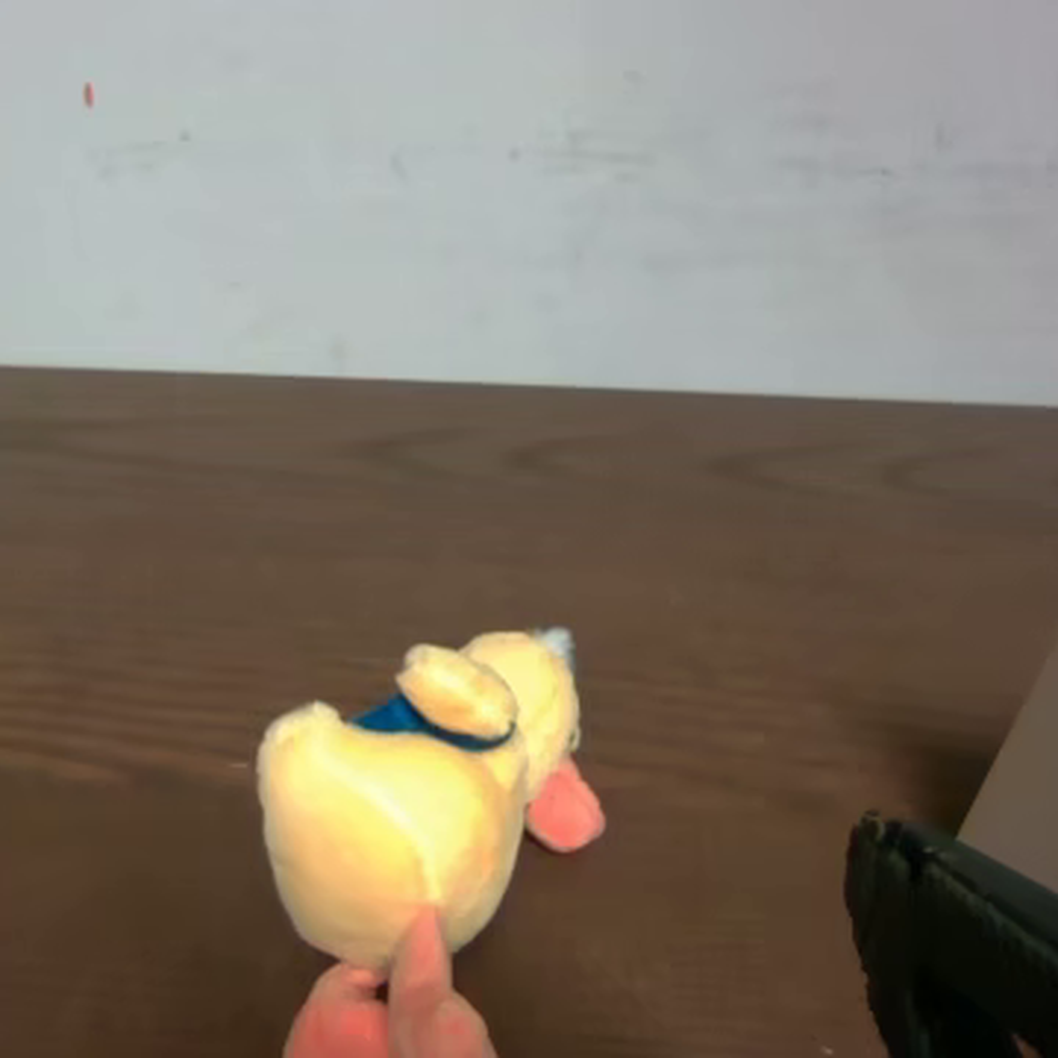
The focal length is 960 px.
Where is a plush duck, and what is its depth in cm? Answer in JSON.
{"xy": [404, 792], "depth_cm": 23.7}
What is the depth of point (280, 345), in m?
0.591
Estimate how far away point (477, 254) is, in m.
0.555
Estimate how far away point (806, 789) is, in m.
0.325
